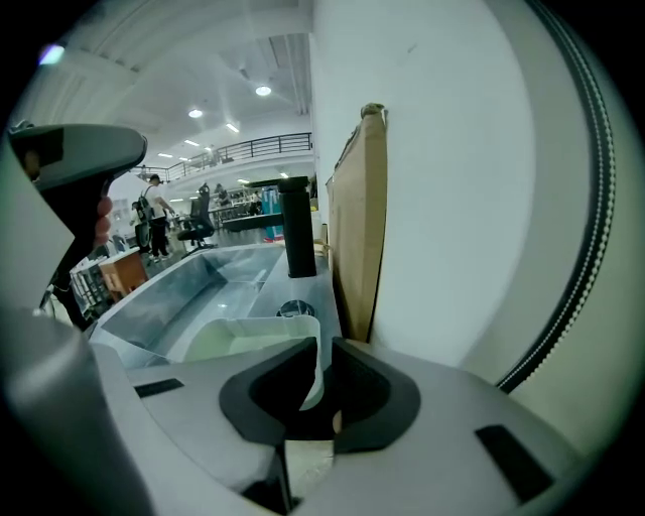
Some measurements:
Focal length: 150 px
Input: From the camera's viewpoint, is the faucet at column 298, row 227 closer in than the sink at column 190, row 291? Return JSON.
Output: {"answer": true}
